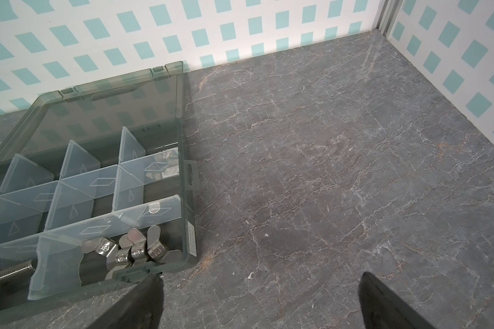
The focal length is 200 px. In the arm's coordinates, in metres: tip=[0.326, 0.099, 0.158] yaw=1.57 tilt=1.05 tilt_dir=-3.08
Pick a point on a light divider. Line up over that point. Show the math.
Light divider: pixel (55, 265)
Spot straight below the gripper: (273, 302)
Error right in the image ≈ -0.230 m
Error up in the image ≈ 0.031 m
Image right, in the arm's axes = (cos(yaw), sin(yaw)) = (cos(1.57), sin(1.57)) = (0.001, 1.000)
Image up, in the arm's axes = (-sin(yaw), cos(yaw)) = (-1.000, 0.001)
Move = error right · image right + error up · image up = -0.230 · (0.001, 1.000) + 0.031 · (-1.000, 0.001) = (-0.031, -0.230) m
New position = tip + move = (0.326, 0.099) + (-0.031, -0.230) = (0.295, -0.131) m
Length of the move = √((-0.031)² + (-0.230)²) = 0.232 m
Already lined up (within 0.02 m)? 0.232 ≥ 0.02, so no
